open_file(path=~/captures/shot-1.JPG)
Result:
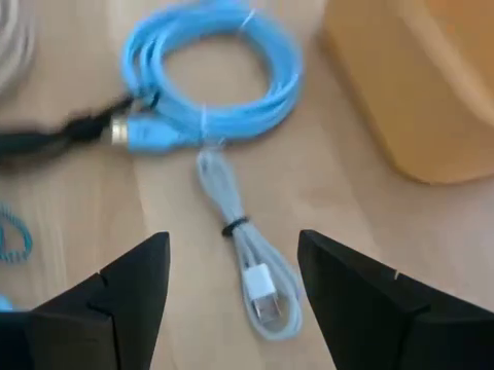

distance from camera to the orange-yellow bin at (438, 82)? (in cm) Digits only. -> 18.1
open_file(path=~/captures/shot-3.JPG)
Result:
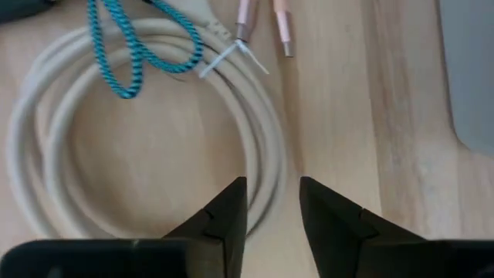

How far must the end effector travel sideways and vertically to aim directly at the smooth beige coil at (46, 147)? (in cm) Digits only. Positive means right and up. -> (-10.8, +1.2)
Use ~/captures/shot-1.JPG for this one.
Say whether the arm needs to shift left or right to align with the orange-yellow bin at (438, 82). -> right
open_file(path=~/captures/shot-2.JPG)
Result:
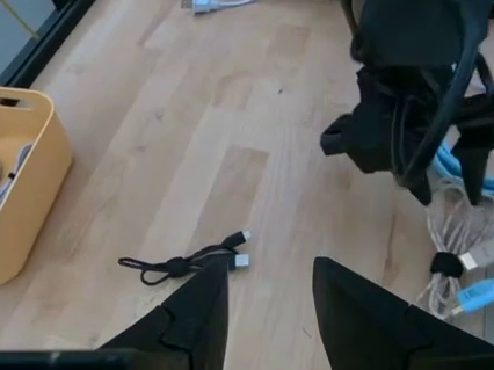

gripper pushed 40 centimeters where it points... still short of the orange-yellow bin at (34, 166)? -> No
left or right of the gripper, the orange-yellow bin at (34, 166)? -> left
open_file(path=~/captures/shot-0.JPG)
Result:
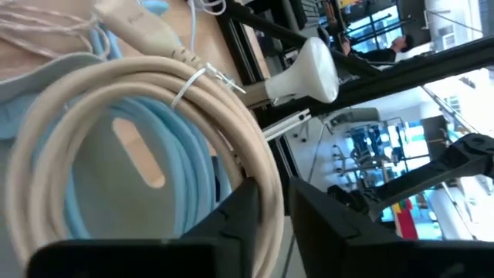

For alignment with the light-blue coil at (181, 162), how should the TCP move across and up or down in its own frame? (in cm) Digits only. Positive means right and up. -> (-4.6, +0.1)
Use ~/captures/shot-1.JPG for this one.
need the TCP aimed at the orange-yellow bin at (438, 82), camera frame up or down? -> up
